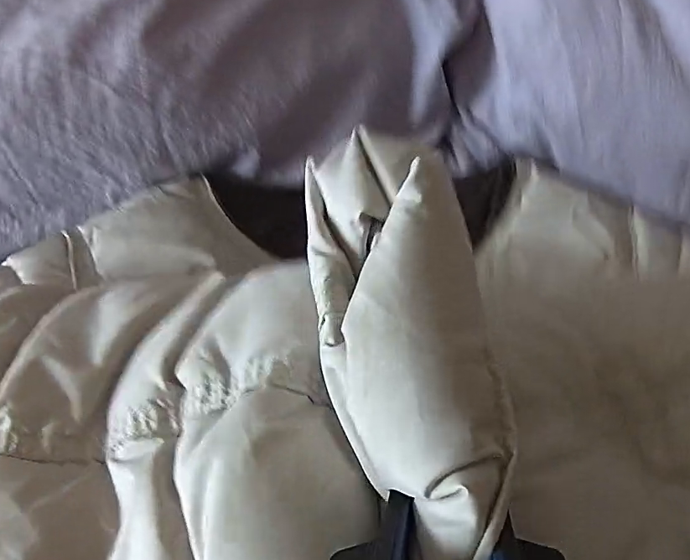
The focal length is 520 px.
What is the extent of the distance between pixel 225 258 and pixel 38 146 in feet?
0.518

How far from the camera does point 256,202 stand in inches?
12.12

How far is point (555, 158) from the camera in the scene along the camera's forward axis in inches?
13.28

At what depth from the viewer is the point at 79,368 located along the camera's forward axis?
19.3cm

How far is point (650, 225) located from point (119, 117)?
35.4 cm

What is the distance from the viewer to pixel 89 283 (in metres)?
0.253

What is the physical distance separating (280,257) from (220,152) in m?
0.089

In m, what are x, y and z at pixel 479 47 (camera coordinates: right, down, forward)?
(0.081, -0.159, 0.314)

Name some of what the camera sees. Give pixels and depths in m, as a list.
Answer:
- pale grey puffer jacket [59,418]: 0.180 m

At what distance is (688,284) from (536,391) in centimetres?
11.2

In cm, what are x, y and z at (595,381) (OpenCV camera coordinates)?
(9.5, 3.7, 17.7)

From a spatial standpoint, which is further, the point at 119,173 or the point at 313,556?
the point at 119,173

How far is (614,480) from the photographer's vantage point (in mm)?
145

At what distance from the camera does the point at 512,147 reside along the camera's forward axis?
34.8cm

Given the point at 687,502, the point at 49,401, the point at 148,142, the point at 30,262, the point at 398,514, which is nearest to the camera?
the point at 398,514

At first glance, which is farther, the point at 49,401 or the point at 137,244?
the point at 137,244

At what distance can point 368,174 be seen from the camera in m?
0.130

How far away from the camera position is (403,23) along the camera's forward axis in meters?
0.309
